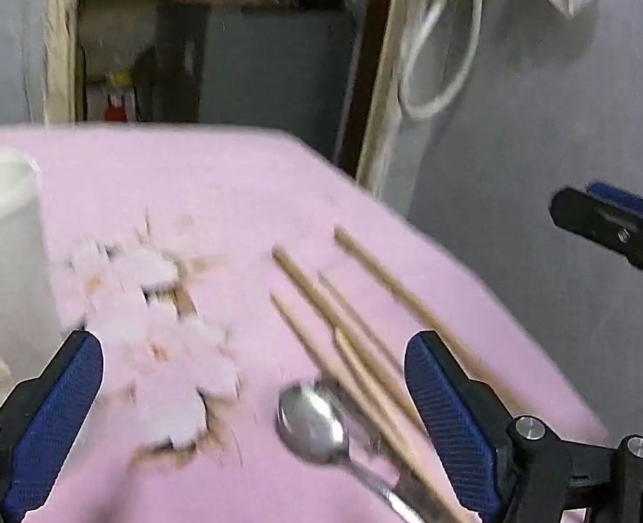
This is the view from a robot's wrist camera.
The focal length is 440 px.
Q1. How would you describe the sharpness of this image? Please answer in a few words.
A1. Somewhat soft and blurry

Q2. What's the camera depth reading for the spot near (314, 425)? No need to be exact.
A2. That's 0.20 m.

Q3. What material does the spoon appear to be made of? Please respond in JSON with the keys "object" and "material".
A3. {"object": "spoon", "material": "metal"}

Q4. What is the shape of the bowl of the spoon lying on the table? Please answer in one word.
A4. Oval

